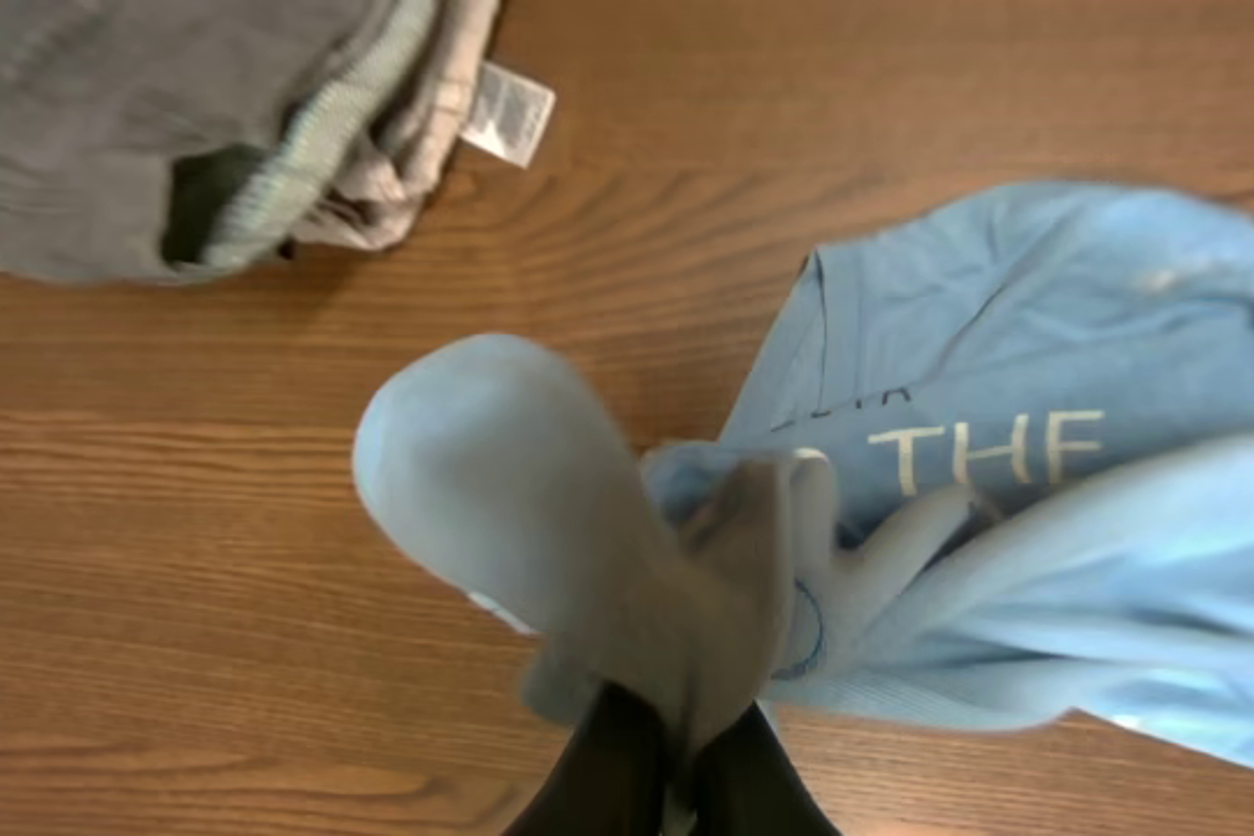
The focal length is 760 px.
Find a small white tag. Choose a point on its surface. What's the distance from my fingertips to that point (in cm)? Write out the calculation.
Where the fingertips would meet: pixel (673, 686), depth ≈ 9.5 cm
Small white tag: pixel (516, 101), depth ≈ 34.5 cm
Ahead = object depth - fingertip depth = 34.5 - 9.5 = 25.0 cm
Right of the fingertips ≈ -7.4 cm
Down from the fingertips ≈ -18.0 cm
Distance = sqrt(ahead^2 + right^2 + down^2) = sqrt(25.0^2 + (-7.4)^2 + (-18.0)^2) = 31.7 cm
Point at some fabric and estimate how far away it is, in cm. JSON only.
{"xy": [365, 212], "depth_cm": 34.0}
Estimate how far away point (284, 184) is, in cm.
28.7
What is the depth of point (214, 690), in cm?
36.8
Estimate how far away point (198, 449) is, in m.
0.37
